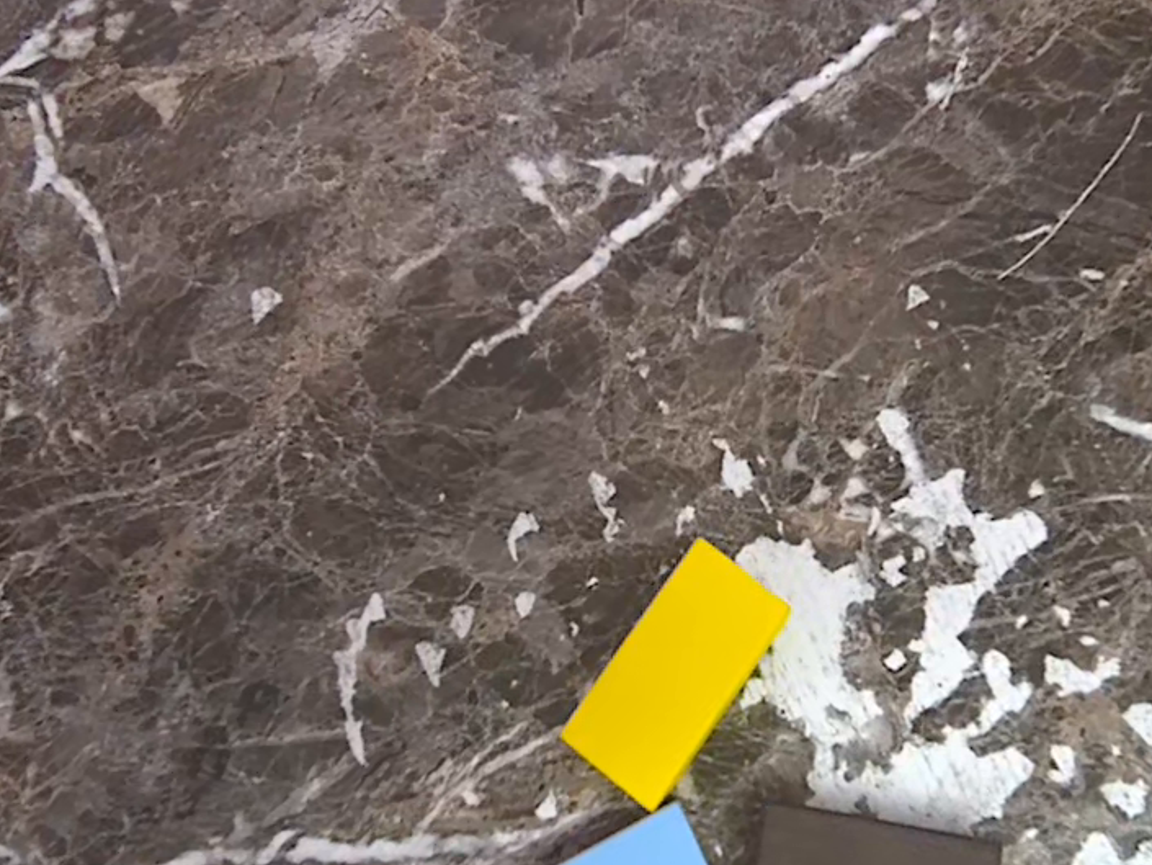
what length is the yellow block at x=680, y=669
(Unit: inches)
2.3
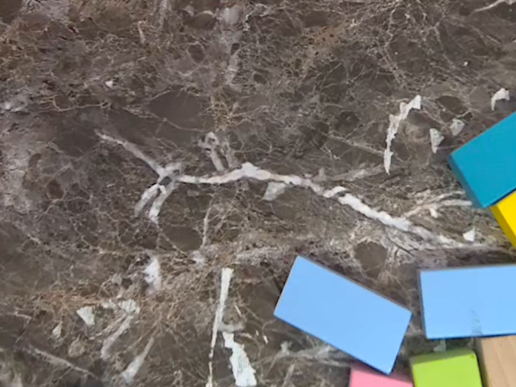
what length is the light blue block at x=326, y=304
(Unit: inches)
2.4
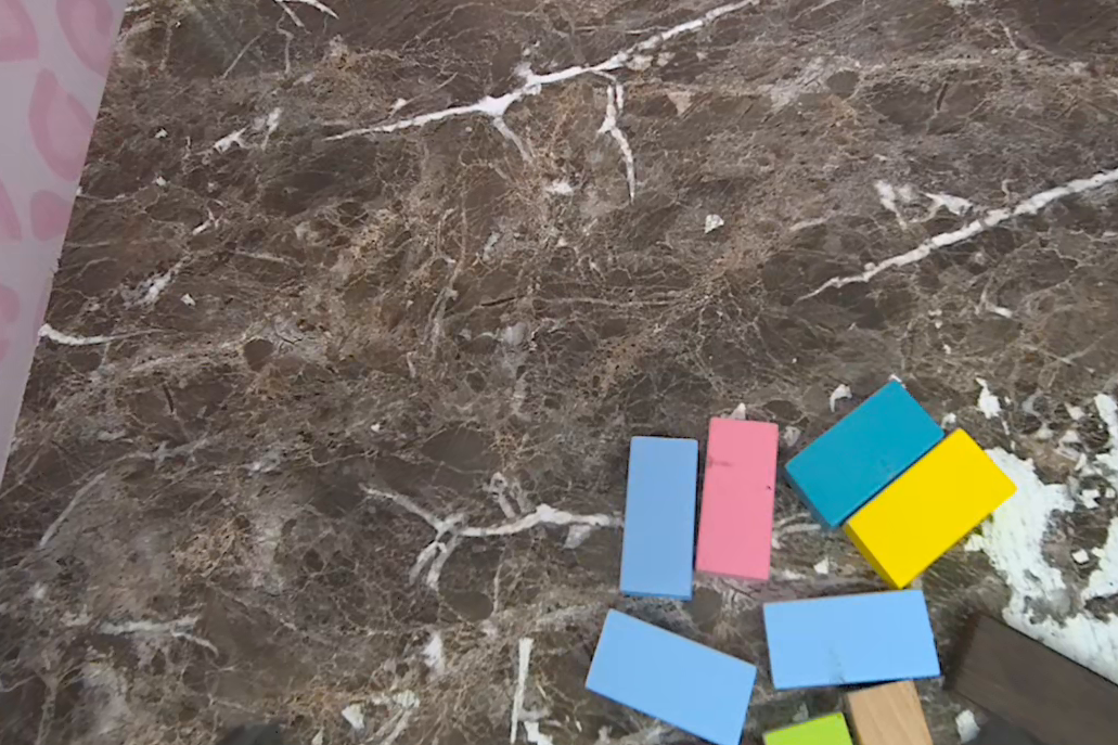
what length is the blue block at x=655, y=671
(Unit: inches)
2.3
